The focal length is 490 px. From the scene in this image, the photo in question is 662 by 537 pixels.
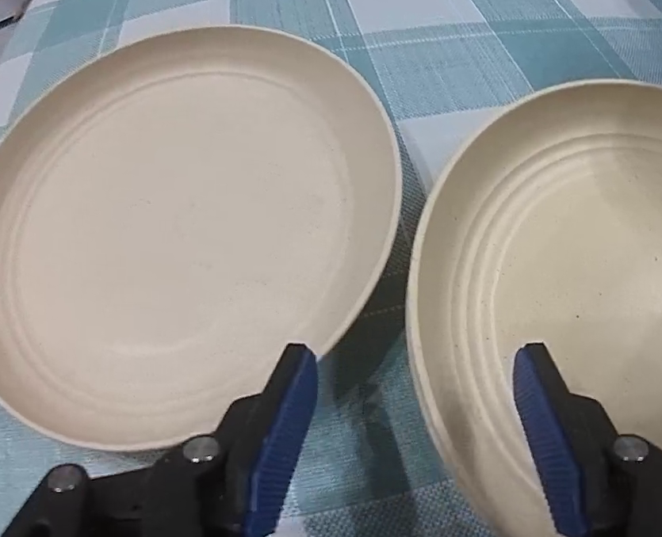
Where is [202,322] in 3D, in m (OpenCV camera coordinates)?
(-0.048, 0.020, 0.175)

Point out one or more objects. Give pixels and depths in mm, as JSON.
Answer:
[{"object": "single plate", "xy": [177, 237], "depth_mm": 193}]

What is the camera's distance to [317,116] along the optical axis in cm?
20.3

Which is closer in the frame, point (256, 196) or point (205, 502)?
point (205, 502)

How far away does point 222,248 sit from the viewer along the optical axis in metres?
0.189

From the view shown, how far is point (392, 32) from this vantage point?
24.8 cm

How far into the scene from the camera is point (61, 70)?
26.0cm

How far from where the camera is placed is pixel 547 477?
8.2cm

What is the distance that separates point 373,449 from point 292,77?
161 millimetres

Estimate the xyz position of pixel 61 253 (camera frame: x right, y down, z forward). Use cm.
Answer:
(-11.9, -0.4, 19.1)

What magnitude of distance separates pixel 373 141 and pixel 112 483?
14.8 cm

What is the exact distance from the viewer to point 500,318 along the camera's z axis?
0.159 m

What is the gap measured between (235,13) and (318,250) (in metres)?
0.183

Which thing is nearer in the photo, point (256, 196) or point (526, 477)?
point (526, 477)

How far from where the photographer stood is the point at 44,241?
0.631ft

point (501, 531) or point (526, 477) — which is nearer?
point (501, 531)

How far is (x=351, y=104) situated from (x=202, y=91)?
7.9 centimetres

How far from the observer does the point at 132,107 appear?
221mm
